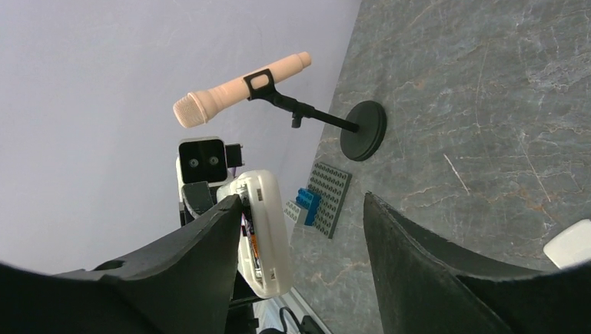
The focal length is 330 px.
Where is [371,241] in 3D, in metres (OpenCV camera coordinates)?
(0.030, 0.029, 0.130)

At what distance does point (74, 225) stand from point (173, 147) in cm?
22.9

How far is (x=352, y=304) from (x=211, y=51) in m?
0.545

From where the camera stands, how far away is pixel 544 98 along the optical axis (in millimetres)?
349

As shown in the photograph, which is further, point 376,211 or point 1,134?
point 1,134

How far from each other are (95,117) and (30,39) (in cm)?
15.2

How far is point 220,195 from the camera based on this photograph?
0.806 ft

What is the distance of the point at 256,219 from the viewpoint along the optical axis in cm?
13.8

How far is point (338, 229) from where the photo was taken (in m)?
0.617

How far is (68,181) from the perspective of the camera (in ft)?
2.018

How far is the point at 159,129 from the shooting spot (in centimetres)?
66.1

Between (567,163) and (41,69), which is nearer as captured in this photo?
(567,163)

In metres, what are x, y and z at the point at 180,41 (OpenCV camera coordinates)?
(-0.222, -0.245, 0.648)

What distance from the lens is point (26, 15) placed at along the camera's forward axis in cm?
54.9

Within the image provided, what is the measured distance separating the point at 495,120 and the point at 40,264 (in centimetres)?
78.6

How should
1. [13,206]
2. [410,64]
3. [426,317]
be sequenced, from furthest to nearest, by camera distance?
[13,206]
[410,64]
[426,317]

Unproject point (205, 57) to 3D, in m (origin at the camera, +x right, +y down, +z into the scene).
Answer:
(-0.181, -0.221, 0.672)

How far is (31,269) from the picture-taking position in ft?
2.031

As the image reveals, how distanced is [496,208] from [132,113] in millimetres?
619

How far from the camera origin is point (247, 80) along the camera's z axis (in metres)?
0.501

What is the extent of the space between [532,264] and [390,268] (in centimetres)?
31.3

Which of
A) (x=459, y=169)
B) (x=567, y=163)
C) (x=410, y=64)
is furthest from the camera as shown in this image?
(x=410, y=64)

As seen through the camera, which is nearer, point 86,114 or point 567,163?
point 567,163
